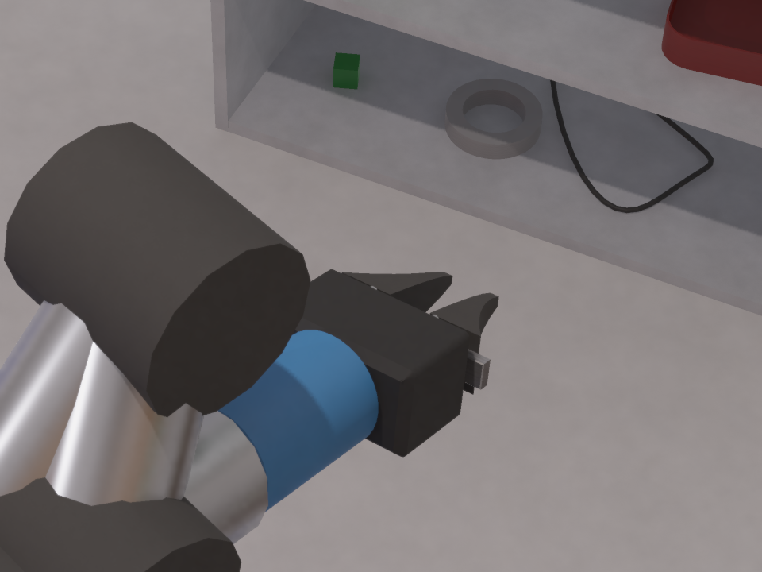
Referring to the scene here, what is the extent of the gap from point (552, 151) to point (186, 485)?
1.614m

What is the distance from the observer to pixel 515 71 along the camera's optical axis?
240.2cm

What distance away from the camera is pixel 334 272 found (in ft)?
2.872

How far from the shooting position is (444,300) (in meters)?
2.166

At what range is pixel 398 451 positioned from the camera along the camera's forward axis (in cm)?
83.5

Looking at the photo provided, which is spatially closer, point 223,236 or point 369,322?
point 223,236

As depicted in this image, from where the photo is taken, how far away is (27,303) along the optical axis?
2142 millimetres

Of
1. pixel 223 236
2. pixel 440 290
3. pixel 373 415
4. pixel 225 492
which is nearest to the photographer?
pixel 223 236

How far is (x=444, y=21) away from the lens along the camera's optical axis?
6.864 feet

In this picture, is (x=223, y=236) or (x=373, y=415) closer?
(x=223, y=236)

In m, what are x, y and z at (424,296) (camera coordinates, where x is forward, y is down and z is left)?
(0.905, 0.005, -0.020)

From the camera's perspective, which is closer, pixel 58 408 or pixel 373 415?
pixel 58 408

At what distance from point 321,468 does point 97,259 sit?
0.535ft

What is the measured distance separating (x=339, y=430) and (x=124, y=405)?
0.426 feet

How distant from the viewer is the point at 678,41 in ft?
6.680

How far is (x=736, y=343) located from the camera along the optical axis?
7.016 feet

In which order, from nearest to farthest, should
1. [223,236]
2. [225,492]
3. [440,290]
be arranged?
[223,236] → [225,492] → [440,290]

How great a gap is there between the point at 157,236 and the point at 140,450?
0.080m

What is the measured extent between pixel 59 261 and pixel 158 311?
5.0 centimetres

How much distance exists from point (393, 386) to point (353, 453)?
47.56 inches

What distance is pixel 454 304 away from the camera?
0.881m

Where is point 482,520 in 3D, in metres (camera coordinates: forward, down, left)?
(1.967, 0.237, -0.102)

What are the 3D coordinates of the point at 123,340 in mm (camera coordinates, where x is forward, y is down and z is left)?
(686, 19, 91)
